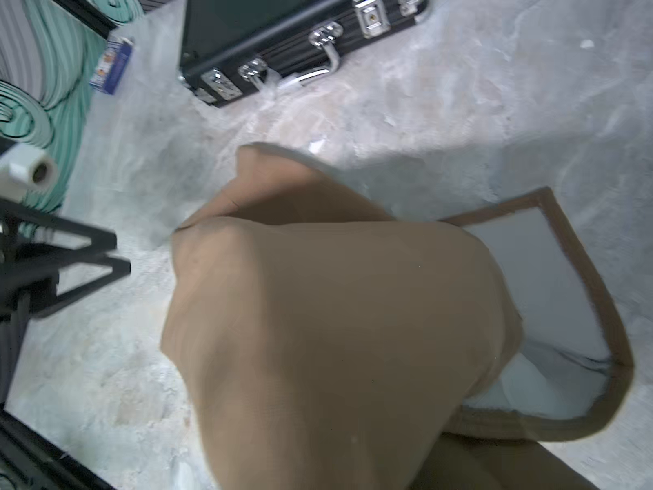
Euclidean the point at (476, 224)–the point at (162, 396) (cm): 37.6
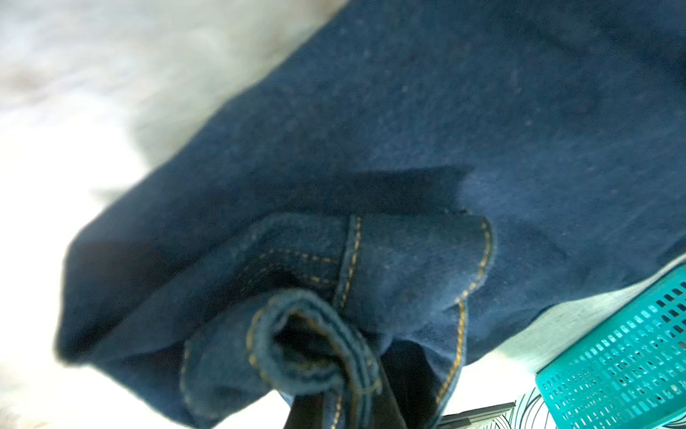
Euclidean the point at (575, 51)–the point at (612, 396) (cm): 48.3
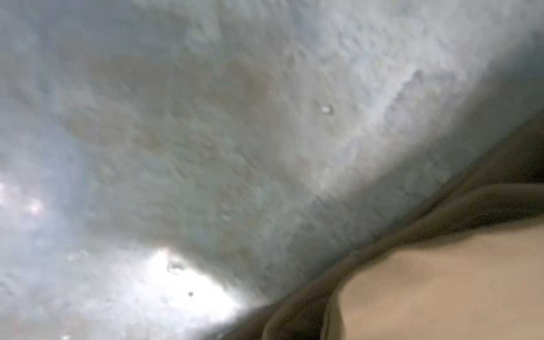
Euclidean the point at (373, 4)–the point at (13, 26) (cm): 6.2
